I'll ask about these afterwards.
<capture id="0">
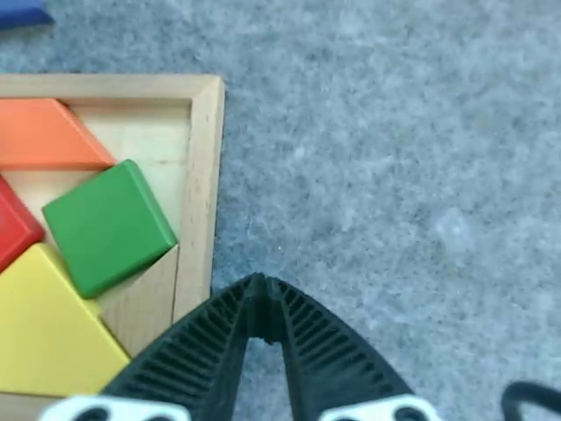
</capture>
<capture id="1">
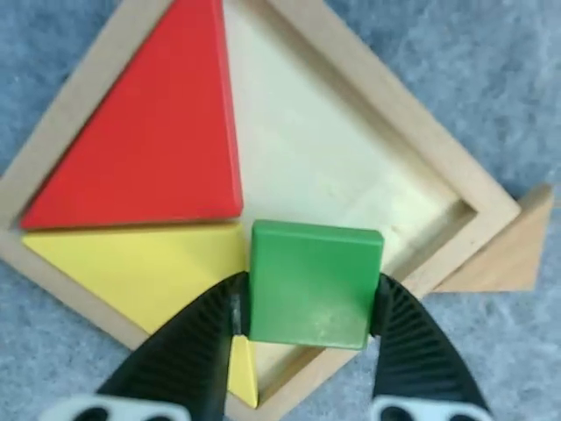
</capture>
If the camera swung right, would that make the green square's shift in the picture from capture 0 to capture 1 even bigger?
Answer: No.
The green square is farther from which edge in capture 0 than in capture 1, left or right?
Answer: Right.
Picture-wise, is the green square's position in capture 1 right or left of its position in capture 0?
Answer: Right.
